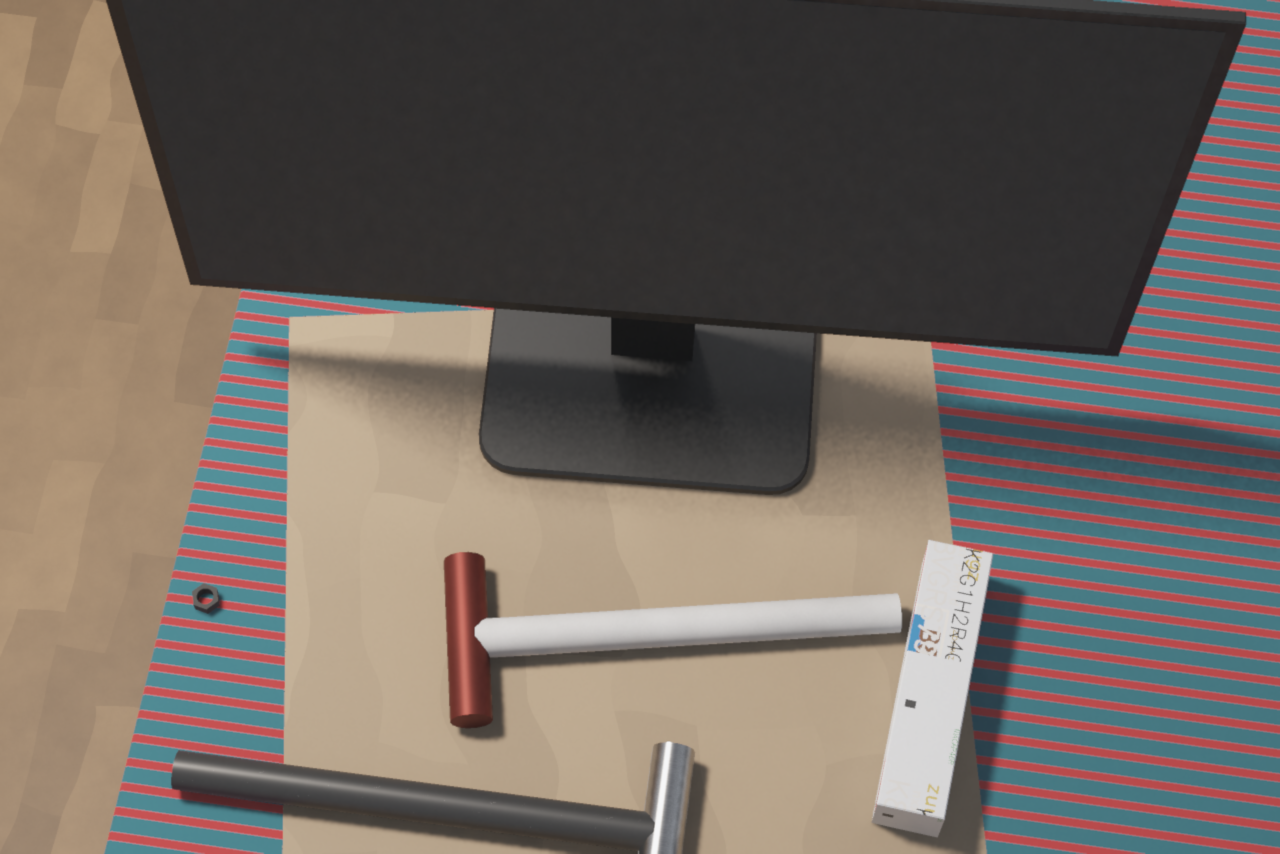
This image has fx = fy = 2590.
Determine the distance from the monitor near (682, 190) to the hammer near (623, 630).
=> Roughly 0.3 meters in a straight line.
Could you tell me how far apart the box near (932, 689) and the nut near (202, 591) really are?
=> Just about 0.5 meters.
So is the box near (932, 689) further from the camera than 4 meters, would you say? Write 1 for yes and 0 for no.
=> 0
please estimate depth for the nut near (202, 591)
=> Estimated at 1.7 meters.
